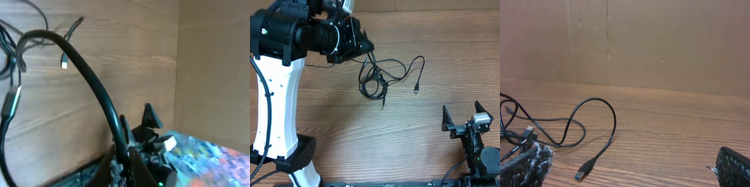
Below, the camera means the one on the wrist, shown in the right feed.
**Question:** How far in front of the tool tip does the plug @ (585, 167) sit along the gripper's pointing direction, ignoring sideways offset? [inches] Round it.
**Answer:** The plug @ (585, 167) is 6 in ahead.

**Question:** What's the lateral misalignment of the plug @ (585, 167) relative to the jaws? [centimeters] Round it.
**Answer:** 9 cm left, more or less.

